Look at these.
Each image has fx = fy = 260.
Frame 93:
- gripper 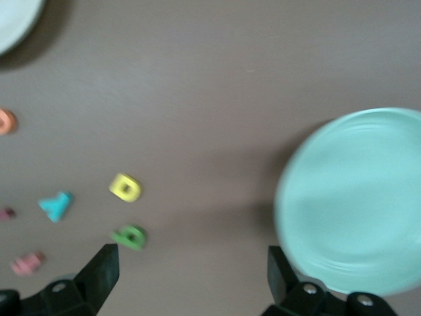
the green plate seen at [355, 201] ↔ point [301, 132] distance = 9.7 centimetres
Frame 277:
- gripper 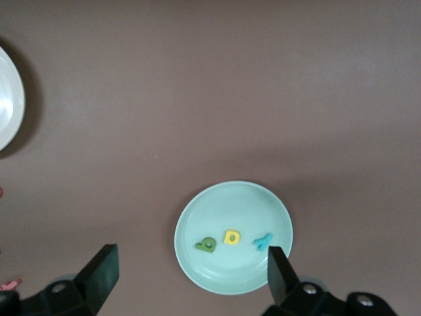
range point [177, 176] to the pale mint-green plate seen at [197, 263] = 15.5 centimetres
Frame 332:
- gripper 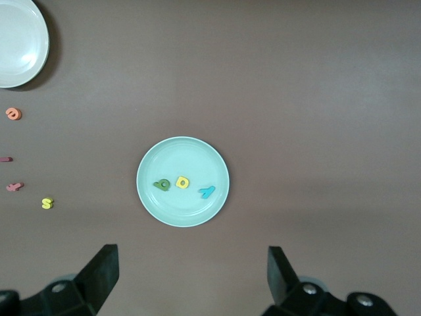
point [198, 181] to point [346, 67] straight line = 39.6 centimetres
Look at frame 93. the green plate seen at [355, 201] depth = 27.5 centimetres
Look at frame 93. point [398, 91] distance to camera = 26.1 centimetres
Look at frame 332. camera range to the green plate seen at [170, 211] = 57.1 centimetres
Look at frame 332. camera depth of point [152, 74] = 53.6 centimetres
